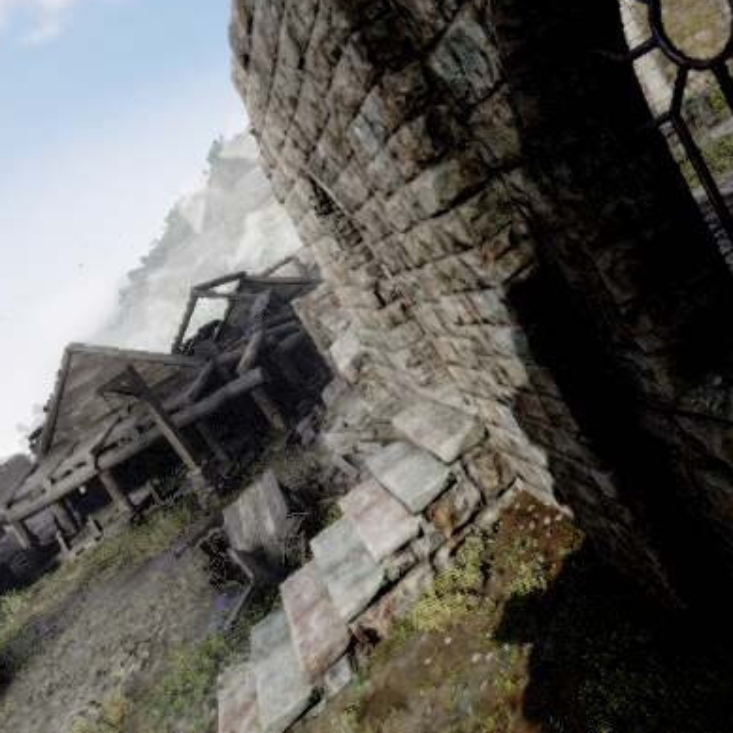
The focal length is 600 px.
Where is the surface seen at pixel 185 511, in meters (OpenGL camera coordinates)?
(-5.52, -4.43, -20.17)

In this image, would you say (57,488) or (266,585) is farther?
(57,488)

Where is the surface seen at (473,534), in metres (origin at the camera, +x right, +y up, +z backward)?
(1.52, -2.29, -8.46)

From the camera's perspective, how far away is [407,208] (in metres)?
4.87

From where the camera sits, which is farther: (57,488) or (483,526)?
(57,488)

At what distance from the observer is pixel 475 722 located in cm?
614

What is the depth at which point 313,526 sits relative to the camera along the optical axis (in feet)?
43.1

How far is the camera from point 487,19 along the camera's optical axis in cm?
308

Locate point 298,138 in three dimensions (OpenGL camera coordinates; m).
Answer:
(-0.88, 3.06, -7.95)

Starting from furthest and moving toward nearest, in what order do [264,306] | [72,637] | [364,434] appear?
[264,306]
[72,637]
[364,434]

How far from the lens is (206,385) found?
22.4 metres

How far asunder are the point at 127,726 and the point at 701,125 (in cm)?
1768

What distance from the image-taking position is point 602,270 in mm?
3508

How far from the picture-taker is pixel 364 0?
12.6 feet

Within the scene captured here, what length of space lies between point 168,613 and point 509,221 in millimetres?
12320

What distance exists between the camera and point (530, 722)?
565 centimetres

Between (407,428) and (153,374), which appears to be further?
(153,374)

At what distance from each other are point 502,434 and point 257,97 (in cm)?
585

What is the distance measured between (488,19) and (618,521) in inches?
155

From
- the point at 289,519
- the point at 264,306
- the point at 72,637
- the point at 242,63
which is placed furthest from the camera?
the point at 264,306

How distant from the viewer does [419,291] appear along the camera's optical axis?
288 inches

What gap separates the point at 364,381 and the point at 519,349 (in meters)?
9.22

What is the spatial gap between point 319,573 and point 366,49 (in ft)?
26.2
